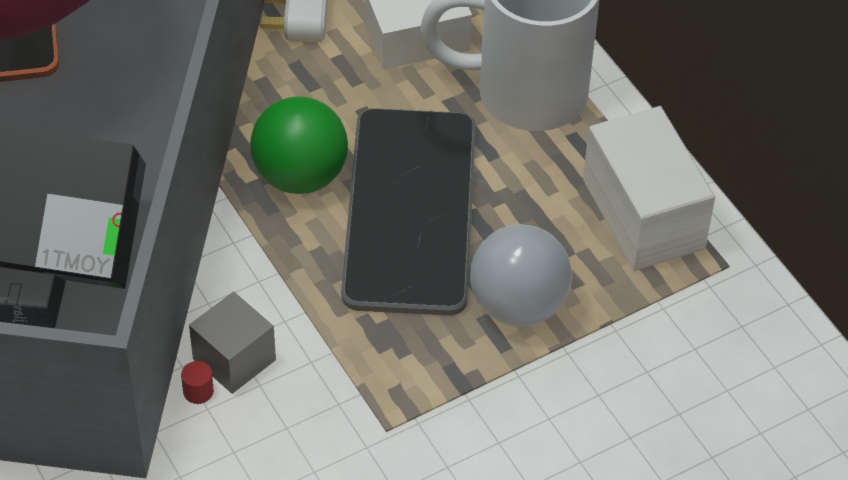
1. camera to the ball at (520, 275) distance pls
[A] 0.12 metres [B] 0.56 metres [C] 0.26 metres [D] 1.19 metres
[D] 1.19 metres
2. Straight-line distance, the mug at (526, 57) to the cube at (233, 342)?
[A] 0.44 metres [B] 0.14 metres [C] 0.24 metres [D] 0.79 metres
[C] 0.24 metres
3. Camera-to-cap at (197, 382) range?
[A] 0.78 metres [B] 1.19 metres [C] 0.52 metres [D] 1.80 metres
[B] 1.19 metres
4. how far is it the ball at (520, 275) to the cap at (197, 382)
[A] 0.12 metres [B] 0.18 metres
[B] 0.18 metres
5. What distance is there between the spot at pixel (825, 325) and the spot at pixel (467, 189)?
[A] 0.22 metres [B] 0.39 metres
[A] 0.22 metres
